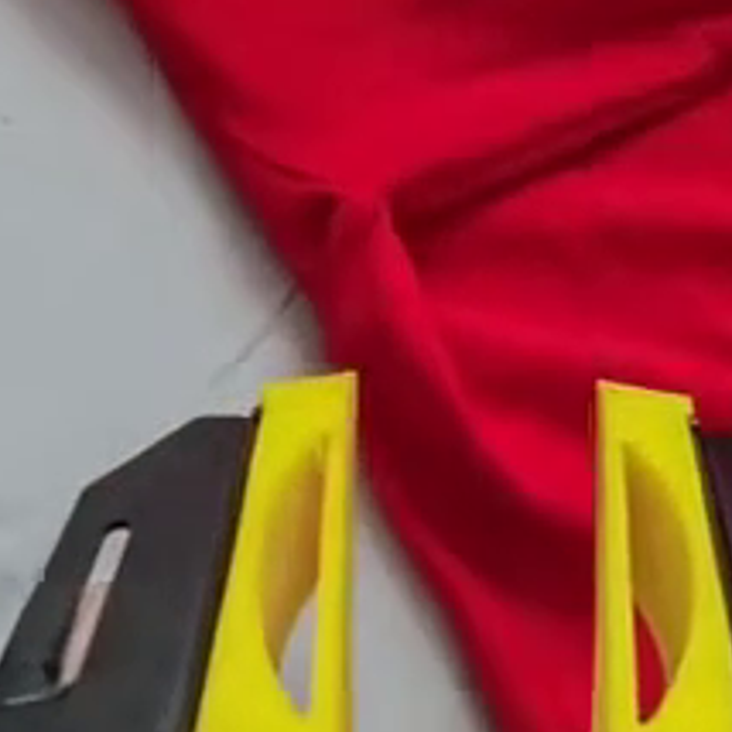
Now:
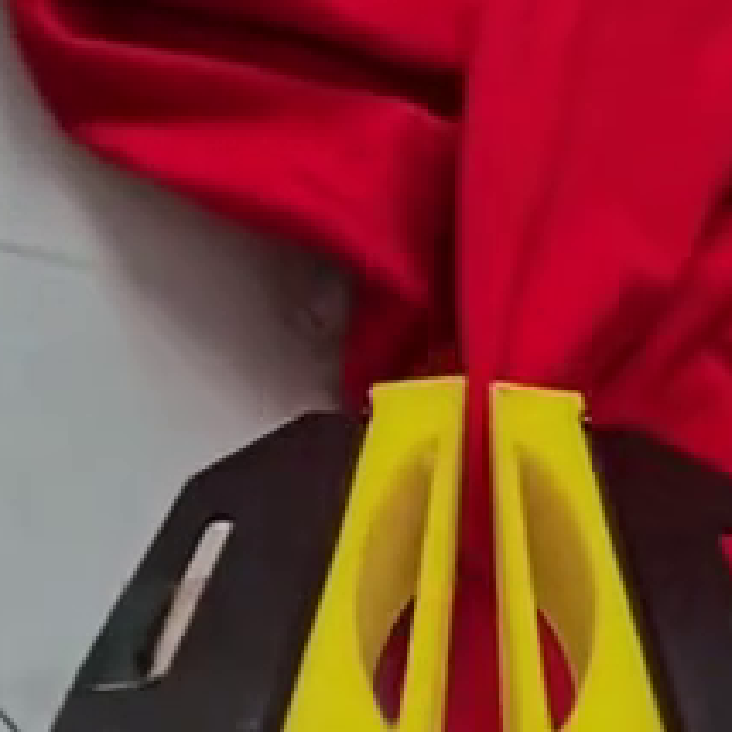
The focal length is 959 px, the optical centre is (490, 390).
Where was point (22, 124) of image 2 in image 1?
hidden
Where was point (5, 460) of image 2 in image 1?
out of view
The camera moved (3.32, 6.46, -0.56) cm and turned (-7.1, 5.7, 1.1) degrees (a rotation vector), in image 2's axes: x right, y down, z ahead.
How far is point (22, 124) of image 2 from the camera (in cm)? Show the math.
Same point in image 1: hidden, so can't triangulate
Depth by eye ~ 19.2 cm
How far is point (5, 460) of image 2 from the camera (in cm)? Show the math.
Same point in image 1: out of view, so can't triangulate
Depth by eye ~ 19.3 cm
